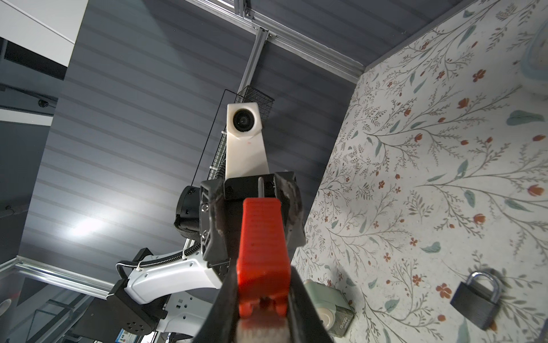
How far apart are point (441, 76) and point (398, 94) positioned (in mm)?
97

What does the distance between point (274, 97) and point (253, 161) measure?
561 mm

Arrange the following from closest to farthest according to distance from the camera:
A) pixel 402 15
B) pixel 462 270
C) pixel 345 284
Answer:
pixel 462 270
pixel 345 284
pixel 402 15

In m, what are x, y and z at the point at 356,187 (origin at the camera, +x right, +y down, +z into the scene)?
(0.231, 0.046, 0.479)

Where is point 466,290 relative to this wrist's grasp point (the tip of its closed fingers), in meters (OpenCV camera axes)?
(0.224, 0.077, 0.117)

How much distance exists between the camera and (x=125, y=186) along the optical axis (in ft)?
2.241

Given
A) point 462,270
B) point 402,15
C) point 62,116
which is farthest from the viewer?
point 62,116

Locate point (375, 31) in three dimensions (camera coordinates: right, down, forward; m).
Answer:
(0.311, -0.355, 0.536)

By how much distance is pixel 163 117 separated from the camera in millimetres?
674

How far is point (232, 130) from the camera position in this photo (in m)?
0.196

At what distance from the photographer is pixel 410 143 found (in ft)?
1.205

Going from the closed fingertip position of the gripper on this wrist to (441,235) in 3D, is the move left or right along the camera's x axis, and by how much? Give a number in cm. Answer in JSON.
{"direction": "right", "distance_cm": 24.5}

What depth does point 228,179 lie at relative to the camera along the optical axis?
186 millimetres

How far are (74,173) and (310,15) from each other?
91.2 centimetres

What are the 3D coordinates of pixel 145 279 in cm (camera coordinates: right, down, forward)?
(-20.2, 17.8, 32.7)

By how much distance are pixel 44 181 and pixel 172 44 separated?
2.029ft

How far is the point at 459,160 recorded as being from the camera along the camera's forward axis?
0.897ft

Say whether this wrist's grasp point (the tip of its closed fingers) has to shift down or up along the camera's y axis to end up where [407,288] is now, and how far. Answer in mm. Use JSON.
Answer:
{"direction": "down", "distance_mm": 116}

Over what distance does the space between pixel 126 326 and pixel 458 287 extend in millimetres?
527

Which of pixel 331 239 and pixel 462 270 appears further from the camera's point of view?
pixel 331 239

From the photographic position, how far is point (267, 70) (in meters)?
0.696

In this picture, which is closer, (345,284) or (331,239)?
(345,284)

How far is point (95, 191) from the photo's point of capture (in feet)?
2.213

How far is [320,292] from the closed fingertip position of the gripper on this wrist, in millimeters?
349

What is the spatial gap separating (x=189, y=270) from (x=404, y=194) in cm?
38.4

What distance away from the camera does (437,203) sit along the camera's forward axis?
0.928 feet
